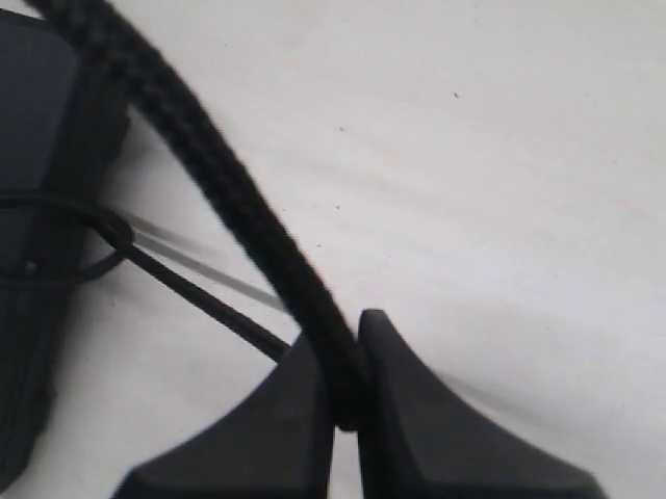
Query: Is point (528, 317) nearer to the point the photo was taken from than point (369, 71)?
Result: Yes
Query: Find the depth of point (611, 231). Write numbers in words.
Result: Ten inches
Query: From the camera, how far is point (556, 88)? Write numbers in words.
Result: Eleven inches
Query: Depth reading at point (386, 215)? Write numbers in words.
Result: Eleven inches
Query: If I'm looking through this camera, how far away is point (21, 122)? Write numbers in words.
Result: Ten inches
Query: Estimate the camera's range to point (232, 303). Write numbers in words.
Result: Twelve inches
